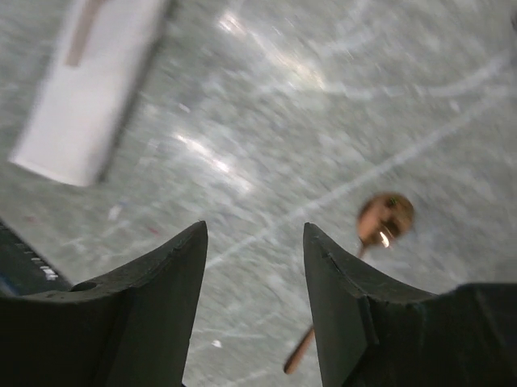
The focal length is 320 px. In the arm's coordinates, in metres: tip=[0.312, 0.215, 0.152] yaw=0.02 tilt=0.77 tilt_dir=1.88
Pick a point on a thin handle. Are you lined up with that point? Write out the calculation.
Thin handle: pixel (292, 364)
Going straight down, the gripper lands at: (301, 190)
Offset right in the image ≈ -0.007 m
Offset up in the image ≈ -0.177 m
Image right, in the arm's axes = (cos(yaw), sin(yaw)) = (cos(0.02), sin(0.02)) = (1.000, 0.020)
Image up, in the arm's axes = (-sin(yaw), cos(yaw)) = (-0.020, 1.000)
Move = offset right × image right + offset up × image up = -0.007 × (1.000, 0.020) + (-0.177) × (-0.020, 1.000) = (-0.003, -0.177) m
Goal = tip + move = (0.312, 0.215) + (-0.003, -0.177) = (0.309, 0.038) m
Distance to move = √((-0.003)² + (-0.177)²) = 0.177 m
Lined up (within 0.02 m)? 0.177 ≥ 0.02, so no
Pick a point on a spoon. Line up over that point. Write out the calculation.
Spoon: pixel (386, 217)
Going straight down, the gripper lands at: (301, 190)
Offset right in the image ≈ 0.071 m
Offset up in the image ≈ -0.016 m
Image right, in the arm's axes = (cos(yaw), sin(yaw)) = (cos(0.02), sin(0.02)) = (1.000, 0.020)
Image up, in the arm's axes = (-sin(yaw), cos(yaw)) = (-0.020, 1.000)
Move = offset right × image right + offset up × image up = 0.071 × (1.000, 0.020) + (-0.016) × (-0.020, 1.000) = (0.071, -0.015) m
Goal = tip + move = (0.312, 0.215) + (0.071, -0.015) = (0.383, 0.200) m
Distance to move = √(0.071² + (-0.015)²) = 0.073 m
Lined up already (within 0.02 m)? 0.073 ≥ 0.02, so no
